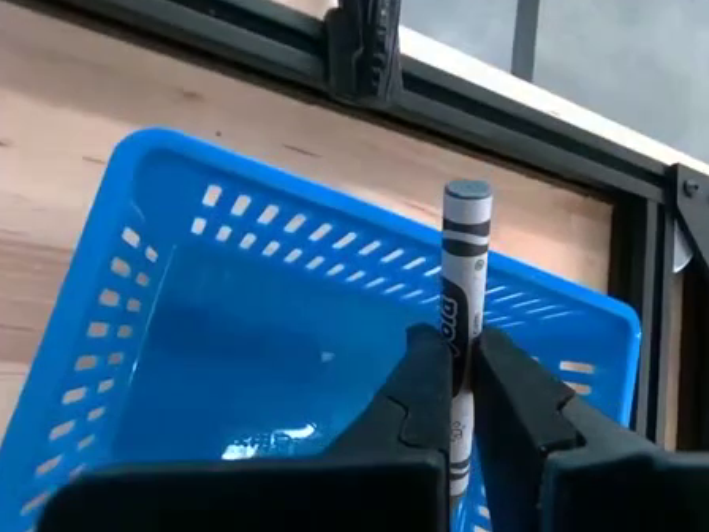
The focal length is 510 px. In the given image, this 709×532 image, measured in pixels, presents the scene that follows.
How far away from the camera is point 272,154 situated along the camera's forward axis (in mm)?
177

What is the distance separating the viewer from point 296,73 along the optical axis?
0.170 meters

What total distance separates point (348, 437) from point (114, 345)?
0.093 meters

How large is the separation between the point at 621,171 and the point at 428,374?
0.598 feet

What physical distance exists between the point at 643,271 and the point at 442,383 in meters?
0.178

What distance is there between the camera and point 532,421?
0.064 meters

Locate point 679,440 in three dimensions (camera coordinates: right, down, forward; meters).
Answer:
(0.154, 0.084, 0.225)

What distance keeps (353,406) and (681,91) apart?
1.830 m

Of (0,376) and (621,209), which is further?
(621,209)

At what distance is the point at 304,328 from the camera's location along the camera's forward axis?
174 millimetres

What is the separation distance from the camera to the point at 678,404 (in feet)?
0.745

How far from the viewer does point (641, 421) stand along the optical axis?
20.4 cm

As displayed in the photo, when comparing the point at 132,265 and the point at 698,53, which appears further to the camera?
the point at 698,53

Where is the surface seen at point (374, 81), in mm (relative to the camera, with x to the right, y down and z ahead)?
(7, -58, 161)

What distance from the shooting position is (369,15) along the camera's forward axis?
0.152m

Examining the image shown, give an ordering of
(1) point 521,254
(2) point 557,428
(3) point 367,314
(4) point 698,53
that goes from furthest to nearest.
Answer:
(4) point 698,53 > (1) point 521,254 > (3) point 367,314 > (2) point 557,428

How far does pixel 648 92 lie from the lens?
1.475 meters

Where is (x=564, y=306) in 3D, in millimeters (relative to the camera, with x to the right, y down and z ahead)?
(67, 13, 156)

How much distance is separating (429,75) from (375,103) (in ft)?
0.090

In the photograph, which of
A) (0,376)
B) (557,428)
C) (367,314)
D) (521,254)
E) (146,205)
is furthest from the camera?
(521,254)

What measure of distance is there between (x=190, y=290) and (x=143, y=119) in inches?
2.13

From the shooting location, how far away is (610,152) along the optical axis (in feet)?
0.686

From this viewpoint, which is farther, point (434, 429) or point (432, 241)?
point (432, 241)
